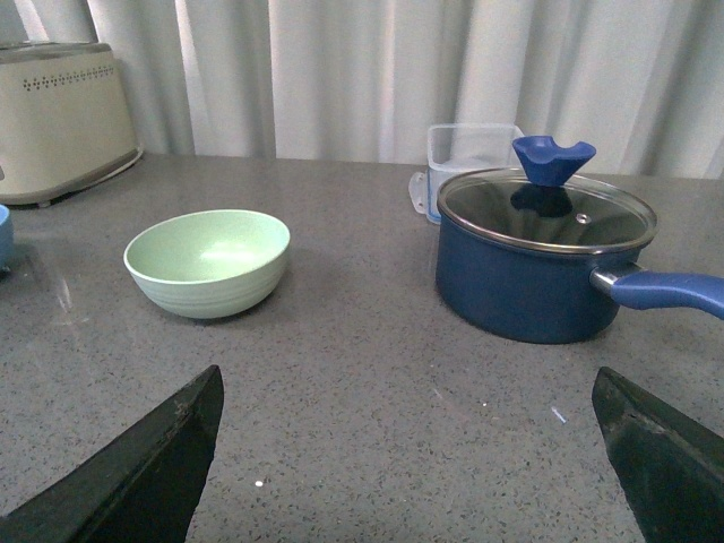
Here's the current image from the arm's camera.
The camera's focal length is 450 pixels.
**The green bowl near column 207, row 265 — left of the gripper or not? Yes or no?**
Yes

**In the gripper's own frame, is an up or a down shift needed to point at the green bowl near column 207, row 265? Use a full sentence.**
In gripper coordinates, pointing straight at the green bowl near column 207, row 265 requires the gripper to move down.

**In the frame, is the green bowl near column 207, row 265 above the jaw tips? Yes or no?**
Yes.

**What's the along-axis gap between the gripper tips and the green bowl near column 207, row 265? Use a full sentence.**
Ignoring sideways offset, the green bowl near column 207, row 265 is ahead of the fingertips along the tool axis by 0.309 m.

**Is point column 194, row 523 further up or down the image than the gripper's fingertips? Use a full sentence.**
Point column 194, row 523 is further down in the image.

